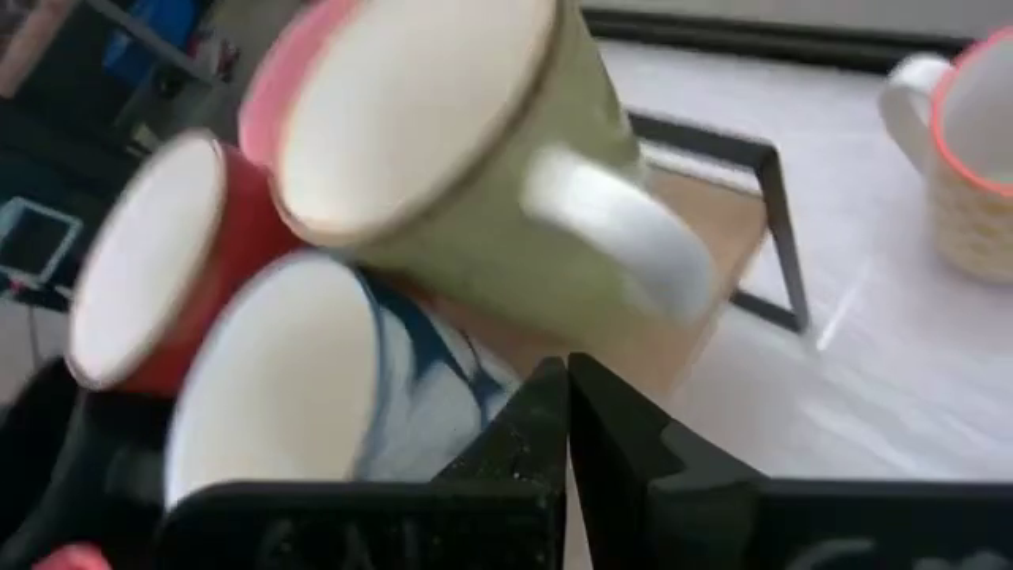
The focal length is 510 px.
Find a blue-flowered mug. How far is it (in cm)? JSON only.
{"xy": [342, 390], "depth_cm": 11.3}
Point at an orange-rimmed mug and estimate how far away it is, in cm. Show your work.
Location: (192, 235)
Edges: (78, 377), (254, 165)
Size in the image = √((254 - 78)² + (377 - 165)²) = 276 px
Real size ≈ 8.9 cm
Depth = focal length · real size / size in the image = 510 · 8.9 / 276 = 16.4 cm
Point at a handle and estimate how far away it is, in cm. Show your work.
Location: (581, 198)
Edges: (535, 158), (708, 303)
Size in the image = √((708 - 535)² + (303 - 158)²) = 226 px
Real size ≈ 4.9 cm
Depth = focal length · real size / size in the image = 510 · 4.9 / 226 = 11.1 cm
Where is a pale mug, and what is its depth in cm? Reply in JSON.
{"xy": [462, 171], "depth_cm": 9.7}
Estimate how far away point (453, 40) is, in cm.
11.1
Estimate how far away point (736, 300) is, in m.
0.322
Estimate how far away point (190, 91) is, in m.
2.644
